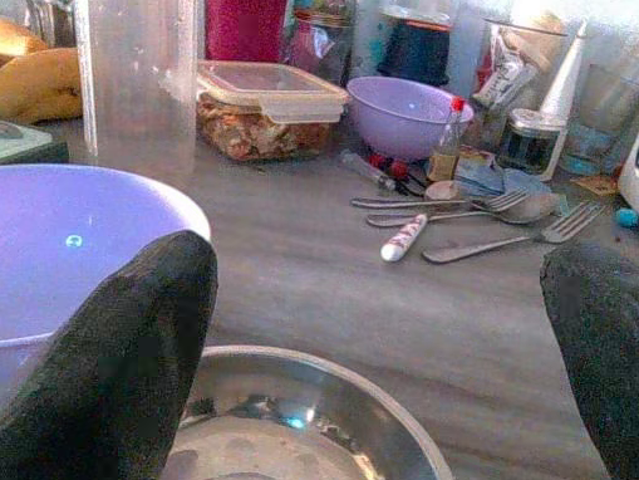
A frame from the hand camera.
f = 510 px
more remote of the surface at column 247, row 219 and the surface at column 354, row 429:
surface at column 247, row 219
more remote of the surface at column 440, row 282 and the surface at column 146, row 460:
surface at column 440, row 282
more remote of the surface at column 593, row 235 and the surface at column 534, row 9:
surface at column 534, row 9
the surface at column 462, row 3 range from camera (cm):
60.2
